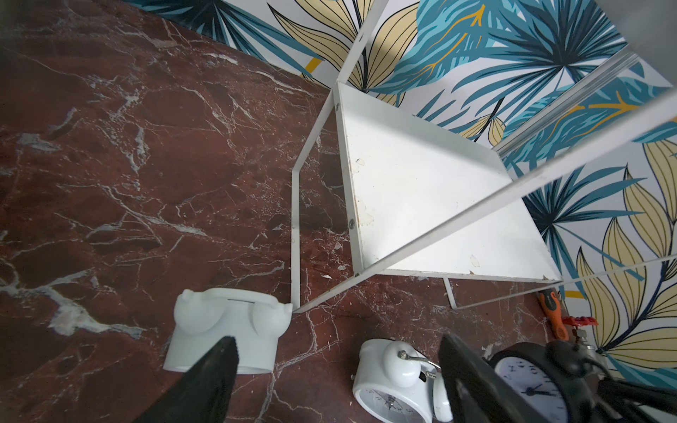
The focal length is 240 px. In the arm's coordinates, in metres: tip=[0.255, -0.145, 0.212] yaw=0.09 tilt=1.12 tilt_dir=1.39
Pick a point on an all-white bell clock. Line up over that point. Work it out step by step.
All-white bell clock: pixel (398, 386)
Going straight down, the gripper lands at: (262, 360)
Offset right in the picture: about 0.126 m
Offset up in the picture: about -0.017 m
Picture right, in the arm's axes = (cos(yaw), sin(yaw)) = (cos(0.09), sin(0.09)) = (0.996, 0.090)
Picture up, in the arm's axes = (-sin(yaw), cos(yaw)) = (-0.090, 0.996)
Move = offset right * picture right + offset up * picture up = 0.126 * (0.996, 0.090) + (-0.017) * (-0.090, 0.996) = (0.127, -0.006) m
Target = tip + move = (0.255, -0.145) + (0.127, -0.006) = (0.382, -0.151) m
Length of the move = sqrt(0.127^2 + (-0.006)^2) = 0.127 m
Lined up to begin with (within 0.02 m)? 0.127 >= 0.02, so no
